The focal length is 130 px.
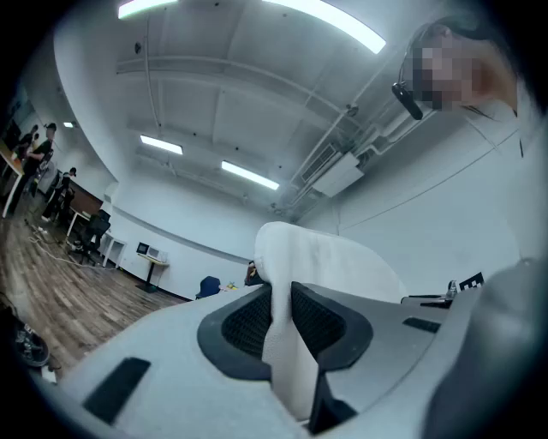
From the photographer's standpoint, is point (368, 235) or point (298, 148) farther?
point (298, 148)

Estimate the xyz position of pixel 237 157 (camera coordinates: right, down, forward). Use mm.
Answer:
(-885, -1378, 2624)

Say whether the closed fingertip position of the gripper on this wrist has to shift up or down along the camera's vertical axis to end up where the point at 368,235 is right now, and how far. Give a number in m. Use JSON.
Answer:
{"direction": "down", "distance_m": 0.181}

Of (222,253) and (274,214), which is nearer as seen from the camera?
(222,253)

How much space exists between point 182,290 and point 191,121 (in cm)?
381.6

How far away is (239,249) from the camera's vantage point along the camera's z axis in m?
3.25

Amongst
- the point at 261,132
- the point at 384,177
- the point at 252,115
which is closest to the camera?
the point at 384,177

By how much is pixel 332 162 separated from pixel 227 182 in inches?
103.96

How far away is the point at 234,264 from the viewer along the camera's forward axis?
3.15 metres

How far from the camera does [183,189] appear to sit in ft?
10.42

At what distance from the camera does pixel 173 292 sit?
2.35 metres

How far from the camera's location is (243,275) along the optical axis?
3.13 meters

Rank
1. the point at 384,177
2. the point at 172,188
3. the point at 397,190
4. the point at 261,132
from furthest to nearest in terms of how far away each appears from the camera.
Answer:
the point at 172,188 > the point at 261,132 > the point at 384,177 > the point at 397,190

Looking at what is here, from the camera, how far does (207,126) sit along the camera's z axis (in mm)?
2169

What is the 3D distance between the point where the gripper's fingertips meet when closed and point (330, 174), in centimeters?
232.6

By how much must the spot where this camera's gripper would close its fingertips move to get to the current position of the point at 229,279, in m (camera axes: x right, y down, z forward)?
(-1.229, 1.431, 2.860)

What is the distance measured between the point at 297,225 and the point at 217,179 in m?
2.63

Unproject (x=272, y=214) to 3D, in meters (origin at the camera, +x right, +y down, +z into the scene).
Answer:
(-0.156, -0.156, 3.954)

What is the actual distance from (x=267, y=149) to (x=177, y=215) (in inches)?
110.46

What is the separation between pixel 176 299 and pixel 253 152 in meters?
3.78

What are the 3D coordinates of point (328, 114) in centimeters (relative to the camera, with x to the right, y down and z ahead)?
(78.7, -164.5, 161.6)

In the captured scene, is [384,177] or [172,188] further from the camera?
[172,188]

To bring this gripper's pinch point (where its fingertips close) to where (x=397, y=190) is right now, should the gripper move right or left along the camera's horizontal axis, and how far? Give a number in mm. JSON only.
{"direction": "right", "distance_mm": 1703}

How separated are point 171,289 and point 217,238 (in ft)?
5.60

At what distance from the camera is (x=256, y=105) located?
1.78 meters

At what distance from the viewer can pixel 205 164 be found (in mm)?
2971

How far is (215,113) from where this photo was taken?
6.313 feet
